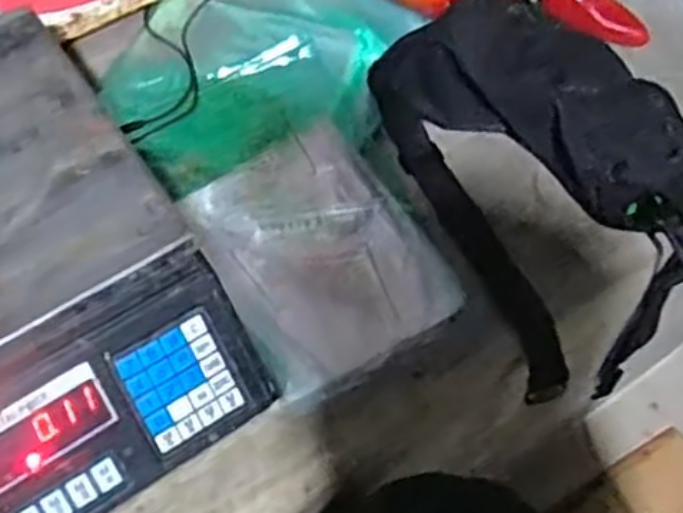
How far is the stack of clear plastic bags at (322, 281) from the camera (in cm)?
62.2
